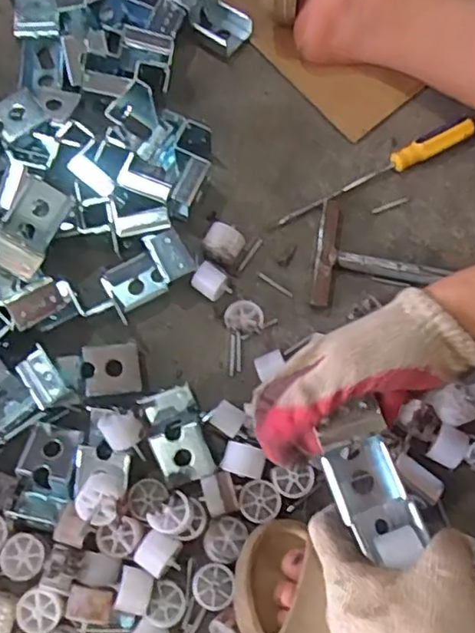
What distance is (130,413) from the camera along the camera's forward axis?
0.509m

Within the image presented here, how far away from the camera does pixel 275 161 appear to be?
61.4 cm

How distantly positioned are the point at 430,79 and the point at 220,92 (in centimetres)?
21.1

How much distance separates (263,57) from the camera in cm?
64.3

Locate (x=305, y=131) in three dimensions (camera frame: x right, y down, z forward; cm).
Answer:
(6.9, -18.8, 62.0)

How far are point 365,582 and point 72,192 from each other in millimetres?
410

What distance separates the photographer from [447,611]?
0.319 metres

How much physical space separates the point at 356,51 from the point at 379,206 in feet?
0.515

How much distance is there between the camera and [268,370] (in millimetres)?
548

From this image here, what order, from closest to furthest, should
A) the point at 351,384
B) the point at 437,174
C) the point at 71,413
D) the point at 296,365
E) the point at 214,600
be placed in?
the point at 351,384
the point at 296,365
the point at 214,600
the point at 71,413
the point at 437,174

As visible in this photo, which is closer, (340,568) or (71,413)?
(340,568)

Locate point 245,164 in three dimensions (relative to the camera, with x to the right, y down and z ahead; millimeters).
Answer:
(8, -153, 614)

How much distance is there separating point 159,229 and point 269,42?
247mm

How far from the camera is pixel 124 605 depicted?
19.44 inches

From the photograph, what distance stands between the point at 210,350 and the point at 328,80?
0.309 meters

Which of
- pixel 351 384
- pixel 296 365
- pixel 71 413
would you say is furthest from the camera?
pixel 71 413

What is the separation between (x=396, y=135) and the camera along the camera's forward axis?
2.030ft

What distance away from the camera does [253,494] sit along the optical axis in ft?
1.695

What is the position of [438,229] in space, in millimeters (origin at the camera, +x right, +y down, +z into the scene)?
(196, -86, 597)

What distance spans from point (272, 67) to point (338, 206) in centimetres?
17.2

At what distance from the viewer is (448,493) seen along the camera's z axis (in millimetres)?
540

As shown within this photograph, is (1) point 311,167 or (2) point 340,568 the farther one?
(1) point 311,167

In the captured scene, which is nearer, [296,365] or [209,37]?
[296,365]
